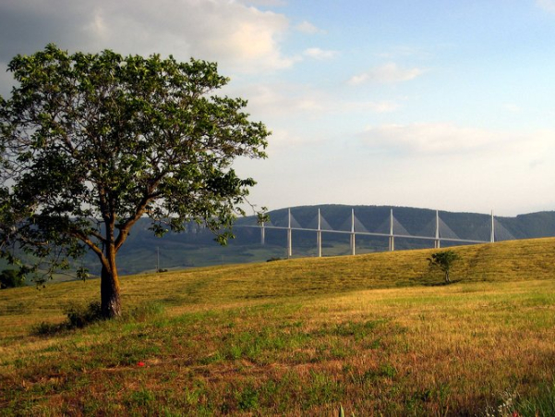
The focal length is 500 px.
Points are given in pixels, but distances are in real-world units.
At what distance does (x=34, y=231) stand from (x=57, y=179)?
3.84m

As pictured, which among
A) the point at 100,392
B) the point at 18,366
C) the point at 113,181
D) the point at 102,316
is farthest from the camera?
the point at 102,316

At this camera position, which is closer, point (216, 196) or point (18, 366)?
point (18, 366)

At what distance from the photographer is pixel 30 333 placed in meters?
30.4

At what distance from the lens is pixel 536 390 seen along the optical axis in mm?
7506

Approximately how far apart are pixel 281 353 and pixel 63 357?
774 centimetres

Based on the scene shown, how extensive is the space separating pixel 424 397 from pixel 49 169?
21.7 metres

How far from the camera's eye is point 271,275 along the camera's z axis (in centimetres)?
7628

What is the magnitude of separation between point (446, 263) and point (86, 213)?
143 feet

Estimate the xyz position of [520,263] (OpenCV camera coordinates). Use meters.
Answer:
(32.37, 7.26, 66.02)

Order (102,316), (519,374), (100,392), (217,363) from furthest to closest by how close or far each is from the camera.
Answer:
(102,316)
(217,363)
(100,392)
(519,374)

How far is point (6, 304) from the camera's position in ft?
219

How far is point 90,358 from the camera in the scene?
16.1 metres

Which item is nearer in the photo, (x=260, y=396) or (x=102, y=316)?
(x=260, y=396)

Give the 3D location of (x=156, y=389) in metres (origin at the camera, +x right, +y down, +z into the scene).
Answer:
(-2.65, 3.97, 11.19)

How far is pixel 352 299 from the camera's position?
36.3 meters

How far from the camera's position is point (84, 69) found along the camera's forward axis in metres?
26.7

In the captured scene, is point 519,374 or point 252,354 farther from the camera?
point 252,354

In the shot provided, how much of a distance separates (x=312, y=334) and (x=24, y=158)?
55.2 ft

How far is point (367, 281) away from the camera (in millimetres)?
64779

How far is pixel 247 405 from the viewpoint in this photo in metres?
9.15

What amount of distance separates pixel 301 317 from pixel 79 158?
44.3 ft

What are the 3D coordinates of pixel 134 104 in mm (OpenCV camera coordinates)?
(-7061, -5111, 25237)
